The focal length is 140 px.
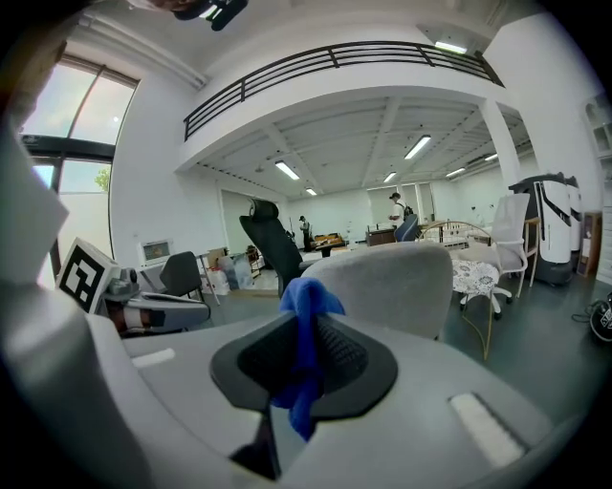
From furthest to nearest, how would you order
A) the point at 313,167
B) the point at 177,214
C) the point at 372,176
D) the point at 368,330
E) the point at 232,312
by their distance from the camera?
the point at 372,176 → the point at 313,167 → the point at 177,214 → the point at 232,312 → the point at 368,330

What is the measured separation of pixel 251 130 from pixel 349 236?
4353mm

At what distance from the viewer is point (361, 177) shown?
15.134ft

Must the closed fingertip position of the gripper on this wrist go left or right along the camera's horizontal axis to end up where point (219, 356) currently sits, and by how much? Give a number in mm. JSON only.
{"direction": "left", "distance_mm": 37}

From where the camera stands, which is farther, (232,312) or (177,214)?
(177,214)

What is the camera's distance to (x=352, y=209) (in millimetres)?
4990

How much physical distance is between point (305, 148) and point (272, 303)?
9.544 ft

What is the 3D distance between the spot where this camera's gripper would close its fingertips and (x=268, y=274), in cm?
413.8

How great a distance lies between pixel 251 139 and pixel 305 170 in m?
1.919

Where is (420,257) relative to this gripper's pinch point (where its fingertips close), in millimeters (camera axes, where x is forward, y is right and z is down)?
(59, 158, -32)

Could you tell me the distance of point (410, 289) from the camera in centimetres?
17.5

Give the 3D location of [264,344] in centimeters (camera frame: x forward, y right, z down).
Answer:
(6.8, -2.4, 5.7)

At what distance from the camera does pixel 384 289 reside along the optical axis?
0.588 feet

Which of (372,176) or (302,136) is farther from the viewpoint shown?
(372,176)

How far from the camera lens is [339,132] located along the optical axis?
2.367 metres

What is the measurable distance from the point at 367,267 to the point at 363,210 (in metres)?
5.216

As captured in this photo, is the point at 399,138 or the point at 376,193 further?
the point at 376,193

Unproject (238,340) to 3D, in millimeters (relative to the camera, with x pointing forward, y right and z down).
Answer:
(63, -36, 52)

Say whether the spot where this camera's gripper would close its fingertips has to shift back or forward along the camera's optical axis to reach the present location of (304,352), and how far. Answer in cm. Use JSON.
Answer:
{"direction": "back", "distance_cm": 1.9}

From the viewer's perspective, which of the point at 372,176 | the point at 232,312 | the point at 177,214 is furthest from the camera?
the point at 372,176

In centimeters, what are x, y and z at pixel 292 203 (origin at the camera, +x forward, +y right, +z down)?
(539.0, -60.9, -145.2)

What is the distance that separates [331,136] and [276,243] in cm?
266.6

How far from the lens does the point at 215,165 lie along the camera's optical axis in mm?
2803

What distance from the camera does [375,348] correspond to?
0.063 m

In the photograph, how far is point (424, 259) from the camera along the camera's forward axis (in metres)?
0.166

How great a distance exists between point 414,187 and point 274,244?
558.9 cm

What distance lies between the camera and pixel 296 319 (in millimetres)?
92
